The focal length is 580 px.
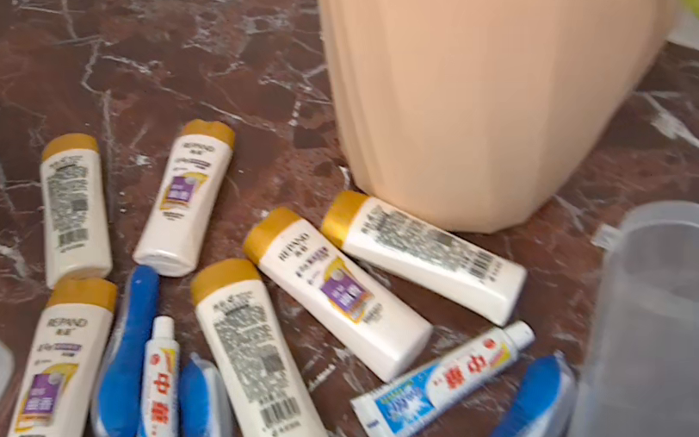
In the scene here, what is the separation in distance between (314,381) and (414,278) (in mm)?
83

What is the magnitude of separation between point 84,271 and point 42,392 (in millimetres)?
77

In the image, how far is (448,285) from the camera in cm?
35.2

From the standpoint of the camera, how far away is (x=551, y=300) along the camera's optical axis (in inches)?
14.76

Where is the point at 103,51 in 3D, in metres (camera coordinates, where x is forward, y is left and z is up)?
(0.506, 0.231, 0.146)

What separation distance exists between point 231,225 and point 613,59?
24.0 cm

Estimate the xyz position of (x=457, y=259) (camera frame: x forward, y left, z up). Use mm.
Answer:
(355, -59, -21)

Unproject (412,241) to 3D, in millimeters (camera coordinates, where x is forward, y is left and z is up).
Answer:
(361, -34, -12)

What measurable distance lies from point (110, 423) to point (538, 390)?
0.221m

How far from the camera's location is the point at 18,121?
0.444 metres

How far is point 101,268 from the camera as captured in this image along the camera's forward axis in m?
0.347

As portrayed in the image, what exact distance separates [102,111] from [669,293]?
0.403 meters

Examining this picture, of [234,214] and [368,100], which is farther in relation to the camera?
[234,214]

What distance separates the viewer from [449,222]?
0.386 m

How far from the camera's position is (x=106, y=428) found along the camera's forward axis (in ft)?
0.946

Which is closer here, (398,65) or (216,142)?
(398,65)

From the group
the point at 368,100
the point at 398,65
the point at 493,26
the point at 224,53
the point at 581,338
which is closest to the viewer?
the point at 493,26

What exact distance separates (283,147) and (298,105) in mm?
48

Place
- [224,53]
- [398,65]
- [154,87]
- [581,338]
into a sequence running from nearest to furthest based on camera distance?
[398,65]
[581,338]
[154,87]
[224,53]

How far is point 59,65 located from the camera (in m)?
0.490

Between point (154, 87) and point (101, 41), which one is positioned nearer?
point (154, 87)

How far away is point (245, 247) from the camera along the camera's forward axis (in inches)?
14.44

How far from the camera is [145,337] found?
0.326 m
